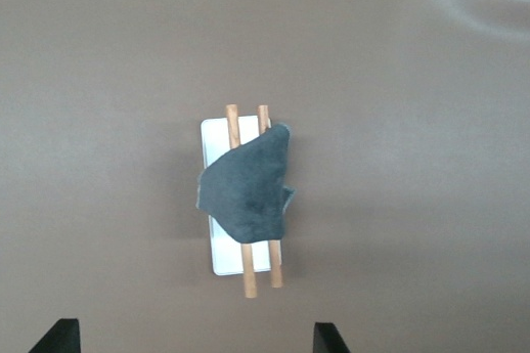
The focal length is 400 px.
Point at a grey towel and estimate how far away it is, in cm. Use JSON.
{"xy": [244, 192], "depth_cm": 48.5}
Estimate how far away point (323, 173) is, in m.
0.630
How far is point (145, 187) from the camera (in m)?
0.611
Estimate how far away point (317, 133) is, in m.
0.626
